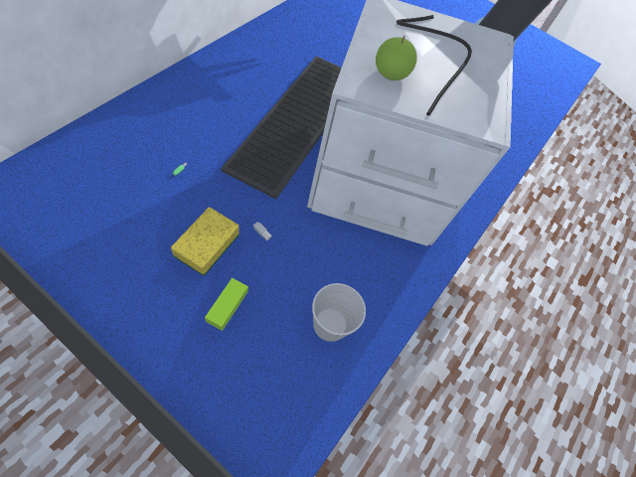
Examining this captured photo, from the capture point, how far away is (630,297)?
1880 mm

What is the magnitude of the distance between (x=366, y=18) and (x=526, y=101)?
638 millimetres

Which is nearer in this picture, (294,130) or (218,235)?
(218,235)

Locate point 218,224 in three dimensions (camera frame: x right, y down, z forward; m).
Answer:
(-0.182, -0.026, 0.765)

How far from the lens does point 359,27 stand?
68.5cm

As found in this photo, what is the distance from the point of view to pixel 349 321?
72.7 centimetres

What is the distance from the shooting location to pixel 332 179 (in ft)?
2.434

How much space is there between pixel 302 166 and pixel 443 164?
0.348 metres

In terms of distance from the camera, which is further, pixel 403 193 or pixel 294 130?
pixel 294 130

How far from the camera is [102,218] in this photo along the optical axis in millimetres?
776

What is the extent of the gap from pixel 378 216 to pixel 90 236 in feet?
1.729

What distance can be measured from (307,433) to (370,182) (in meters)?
0.421

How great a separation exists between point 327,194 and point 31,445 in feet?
4.115

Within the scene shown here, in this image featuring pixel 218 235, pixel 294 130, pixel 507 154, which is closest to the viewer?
pixel 218 235

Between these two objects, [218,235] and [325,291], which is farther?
[218,235]

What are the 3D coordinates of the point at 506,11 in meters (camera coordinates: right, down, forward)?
(0.380, -0.458, 0.845)

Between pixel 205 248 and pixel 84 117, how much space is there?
1.397 ft

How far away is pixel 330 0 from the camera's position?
1.220 metres

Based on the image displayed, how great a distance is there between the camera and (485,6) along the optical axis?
1327mm

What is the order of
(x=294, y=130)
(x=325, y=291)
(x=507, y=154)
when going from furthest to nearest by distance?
(x=507, y=154), (x=294, y=130), (x=325, y=291)

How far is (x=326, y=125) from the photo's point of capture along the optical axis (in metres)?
0.655

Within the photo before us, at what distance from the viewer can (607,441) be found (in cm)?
154.9

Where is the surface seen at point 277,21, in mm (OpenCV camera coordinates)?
(-109, -589, 1136)
